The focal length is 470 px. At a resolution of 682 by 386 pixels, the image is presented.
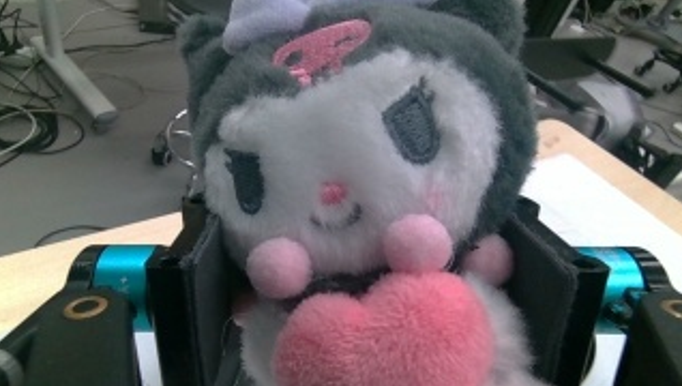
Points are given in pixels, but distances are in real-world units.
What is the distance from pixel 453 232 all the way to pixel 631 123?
197.7 centimetres

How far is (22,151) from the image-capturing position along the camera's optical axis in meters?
1.206

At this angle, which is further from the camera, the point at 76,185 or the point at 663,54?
the point at 663,54

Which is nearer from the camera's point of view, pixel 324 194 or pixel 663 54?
pixel 324 194

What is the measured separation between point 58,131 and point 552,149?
129.5 cm

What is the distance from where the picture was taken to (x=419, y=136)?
0.276 ft

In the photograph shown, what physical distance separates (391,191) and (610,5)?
14.594 feet

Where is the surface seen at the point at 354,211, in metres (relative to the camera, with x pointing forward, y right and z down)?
(0.084, 0.002, 0.003)

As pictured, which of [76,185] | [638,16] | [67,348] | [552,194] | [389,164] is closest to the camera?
[67,348]

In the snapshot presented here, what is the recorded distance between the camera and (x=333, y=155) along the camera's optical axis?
8.4 centimetres

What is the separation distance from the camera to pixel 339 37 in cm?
9.1

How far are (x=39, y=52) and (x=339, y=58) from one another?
5.764 ft

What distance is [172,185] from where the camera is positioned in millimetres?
1265

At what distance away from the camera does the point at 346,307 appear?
7.4 cm

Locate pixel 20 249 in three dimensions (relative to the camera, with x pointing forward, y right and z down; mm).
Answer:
(1000, -724, 128)

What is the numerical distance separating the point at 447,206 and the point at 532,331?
2.7cm

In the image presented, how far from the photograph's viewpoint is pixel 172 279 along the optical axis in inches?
2.98

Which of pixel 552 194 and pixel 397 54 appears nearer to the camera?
pixel 397 54

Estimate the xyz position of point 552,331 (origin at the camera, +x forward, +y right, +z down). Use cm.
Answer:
(7.9, 3.5, 2.3)

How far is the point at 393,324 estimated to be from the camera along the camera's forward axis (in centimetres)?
7.0

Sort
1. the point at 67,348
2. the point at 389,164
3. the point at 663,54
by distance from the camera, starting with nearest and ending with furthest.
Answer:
1. the point at 67,348
2. the point at 389,164
3. the point at 663,54

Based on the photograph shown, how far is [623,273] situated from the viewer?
0.084 meters

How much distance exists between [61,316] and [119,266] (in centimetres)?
1.7
